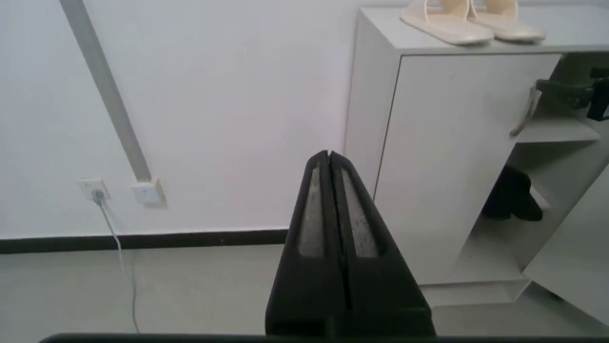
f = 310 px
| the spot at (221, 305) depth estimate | 32.3 inches |
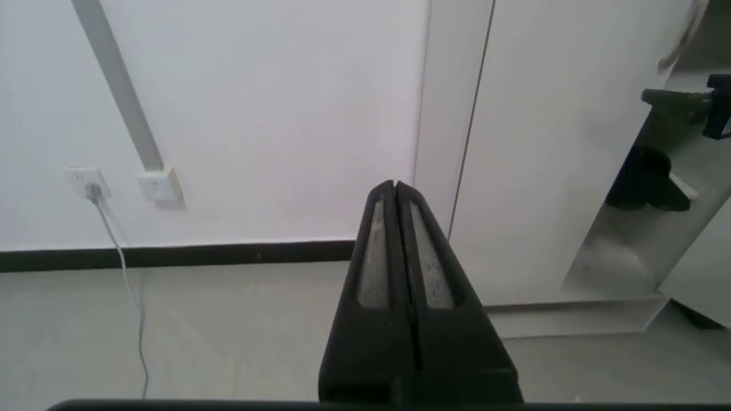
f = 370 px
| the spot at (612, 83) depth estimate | 16.3 inches |
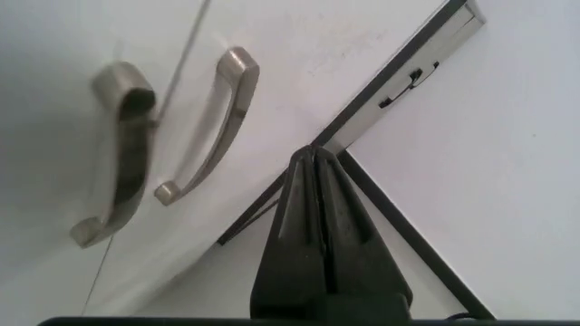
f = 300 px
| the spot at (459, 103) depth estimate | 39.6 inches |
